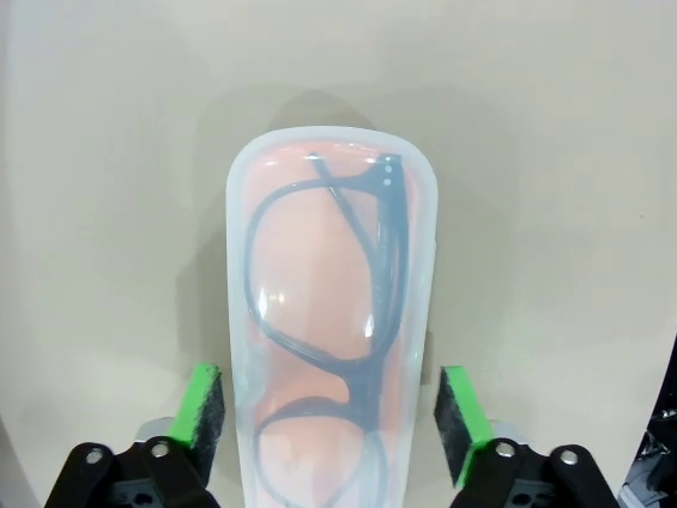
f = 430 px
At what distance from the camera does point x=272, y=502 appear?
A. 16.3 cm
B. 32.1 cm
A. 16.3 cm
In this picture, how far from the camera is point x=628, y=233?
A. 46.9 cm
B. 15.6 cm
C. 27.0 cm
B. 15.6 cm
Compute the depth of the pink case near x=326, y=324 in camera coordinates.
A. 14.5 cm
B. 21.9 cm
A. 14.5 cm
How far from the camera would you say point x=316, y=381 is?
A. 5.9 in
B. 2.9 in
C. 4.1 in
A. 5.9 in
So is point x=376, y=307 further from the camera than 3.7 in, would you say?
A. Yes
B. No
A. Yes
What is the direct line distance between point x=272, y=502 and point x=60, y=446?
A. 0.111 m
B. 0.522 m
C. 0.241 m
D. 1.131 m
A. 0.111 m
